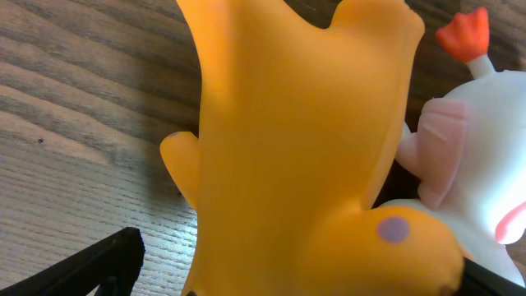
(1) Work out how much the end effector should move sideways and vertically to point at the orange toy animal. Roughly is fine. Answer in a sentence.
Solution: The horizontal and vertical correction to target the orange toy animal is 1 centimetre right and 3 centimetres up.
